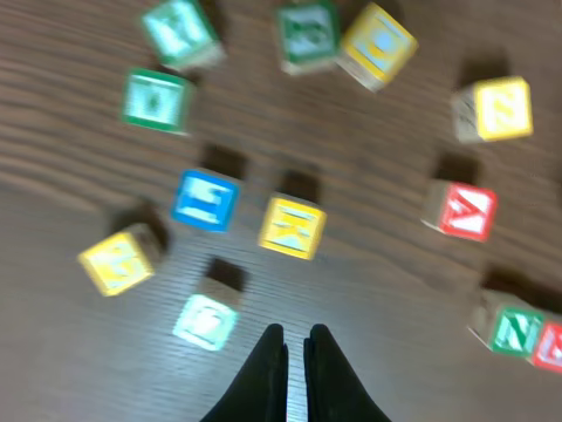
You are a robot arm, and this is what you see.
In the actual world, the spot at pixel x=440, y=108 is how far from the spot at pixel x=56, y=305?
~0.285 meters
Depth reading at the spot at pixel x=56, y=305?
~0.259 meters
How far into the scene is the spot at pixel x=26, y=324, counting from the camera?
~0.261 meters
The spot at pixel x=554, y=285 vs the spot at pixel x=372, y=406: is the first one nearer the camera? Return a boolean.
False
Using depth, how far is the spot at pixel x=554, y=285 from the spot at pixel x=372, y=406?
~0.268 meters
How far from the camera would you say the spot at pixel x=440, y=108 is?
~0.240 meters
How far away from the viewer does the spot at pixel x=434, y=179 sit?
~0.247 meters
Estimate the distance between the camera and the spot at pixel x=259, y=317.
~0.261 meters
